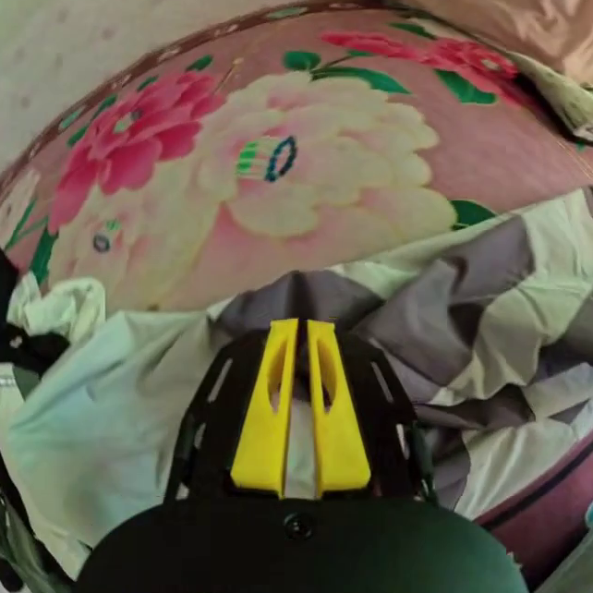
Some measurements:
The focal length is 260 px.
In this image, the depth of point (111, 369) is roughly 264 mm.
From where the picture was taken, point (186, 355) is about 269 mm away.
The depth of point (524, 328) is 186 mm.
